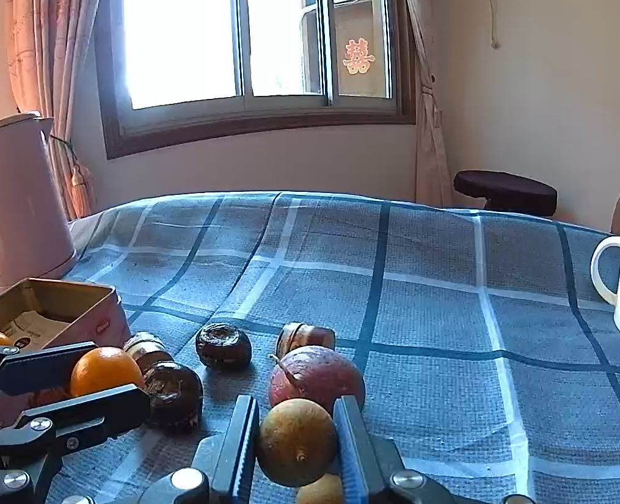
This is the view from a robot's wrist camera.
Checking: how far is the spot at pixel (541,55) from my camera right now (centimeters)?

Depth: 174.6 cm.

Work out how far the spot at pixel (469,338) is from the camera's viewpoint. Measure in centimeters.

Its depth is about 26.7 cm.

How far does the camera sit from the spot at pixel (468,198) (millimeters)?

Somewhere near 2220 mm.

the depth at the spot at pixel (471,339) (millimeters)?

Its depth is about 265 mm.

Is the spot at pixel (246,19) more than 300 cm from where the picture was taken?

no

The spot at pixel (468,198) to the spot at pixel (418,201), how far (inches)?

Straight line: 13.0 in.

